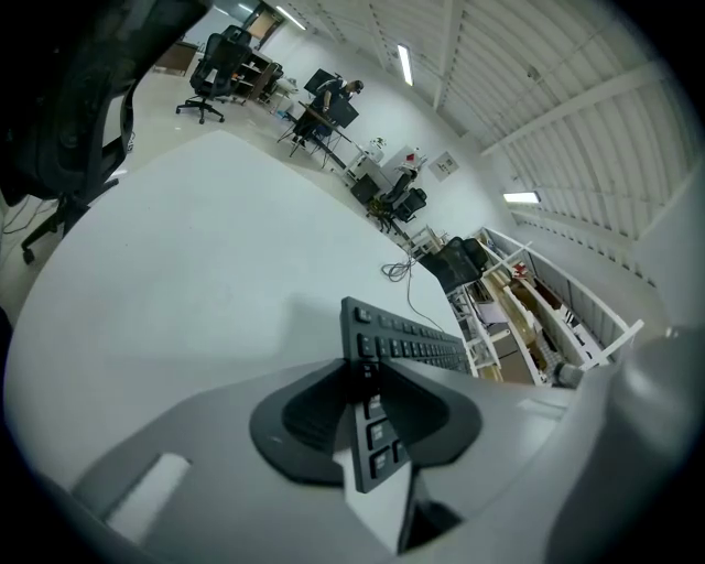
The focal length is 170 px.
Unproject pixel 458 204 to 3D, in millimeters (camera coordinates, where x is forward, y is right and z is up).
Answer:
(3342, 2415, 1762)

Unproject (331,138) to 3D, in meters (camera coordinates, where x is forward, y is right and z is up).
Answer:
(3.459, -0.613, 3.586)

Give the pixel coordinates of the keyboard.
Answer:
[414,347]

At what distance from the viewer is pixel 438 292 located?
54.1 cm

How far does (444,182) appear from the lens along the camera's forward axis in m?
3.220

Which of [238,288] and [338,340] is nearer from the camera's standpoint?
[238,288]

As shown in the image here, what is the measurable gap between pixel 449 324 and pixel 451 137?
443.8cm

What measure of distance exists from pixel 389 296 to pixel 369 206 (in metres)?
3.311

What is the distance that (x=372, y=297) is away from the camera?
236 millimetres

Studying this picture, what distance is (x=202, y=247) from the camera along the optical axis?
0.344ft

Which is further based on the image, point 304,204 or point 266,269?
point 304,204

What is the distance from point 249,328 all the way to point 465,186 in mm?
4527

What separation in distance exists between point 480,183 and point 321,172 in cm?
351.3

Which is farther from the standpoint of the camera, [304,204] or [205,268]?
[304,204]

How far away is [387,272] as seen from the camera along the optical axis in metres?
0.313

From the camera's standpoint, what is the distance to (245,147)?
200mm

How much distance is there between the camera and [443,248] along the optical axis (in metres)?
1.659

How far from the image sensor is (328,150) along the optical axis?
141.75 inches
